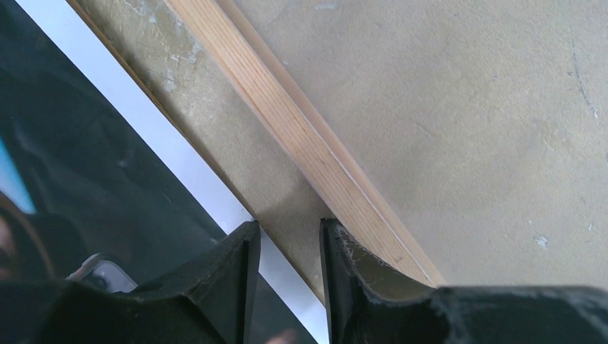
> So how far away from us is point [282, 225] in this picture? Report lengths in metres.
0.152 m
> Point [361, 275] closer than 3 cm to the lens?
No
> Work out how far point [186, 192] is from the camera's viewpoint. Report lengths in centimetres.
14.7 cm
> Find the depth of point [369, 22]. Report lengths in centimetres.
12.7 cm
